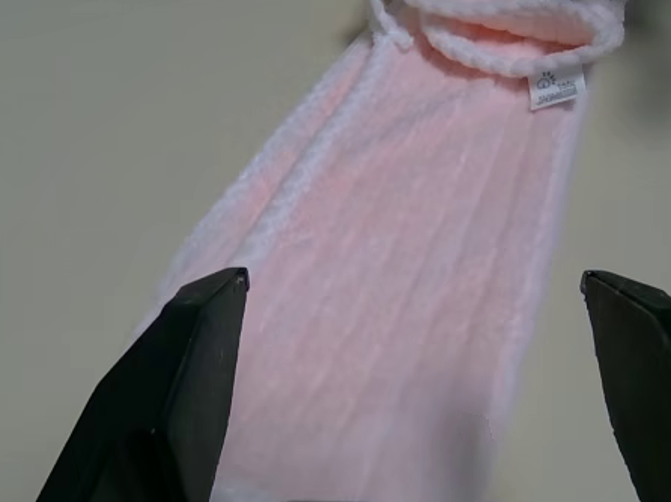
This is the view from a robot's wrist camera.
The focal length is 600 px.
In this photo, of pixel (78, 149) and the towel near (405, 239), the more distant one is pixel (78, 149).
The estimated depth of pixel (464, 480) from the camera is 18 cm.
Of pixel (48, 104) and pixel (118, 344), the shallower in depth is pixel (118, 344).
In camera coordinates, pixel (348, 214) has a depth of 23 cm.
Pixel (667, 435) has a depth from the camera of 8 cm.
